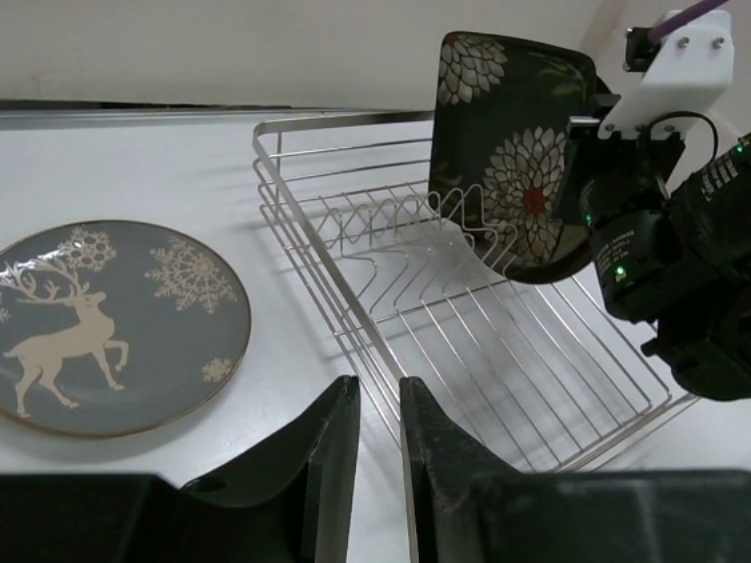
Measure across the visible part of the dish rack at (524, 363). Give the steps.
True size ≈ 44.0 cm
Edges: (259, 125), (599, 459)
Apparent size = √((599 - 259)² + (459 - 125)²) = 477 px
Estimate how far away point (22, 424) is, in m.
0.36
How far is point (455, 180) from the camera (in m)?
0.58
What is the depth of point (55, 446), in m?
0.36
